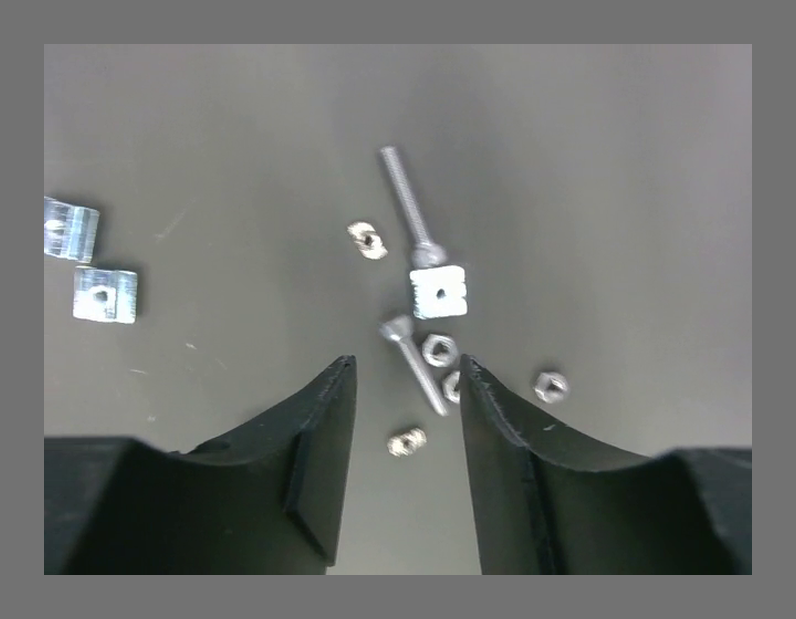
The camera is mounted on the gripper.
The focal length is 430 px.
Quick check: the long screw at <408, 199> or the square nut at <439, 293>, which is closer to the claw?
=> The square nut
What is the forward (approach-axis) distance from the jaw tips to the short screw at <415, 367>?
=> 18 millimetres
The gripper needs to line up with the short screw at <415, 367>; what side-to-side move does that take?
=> Right 4 millimetres
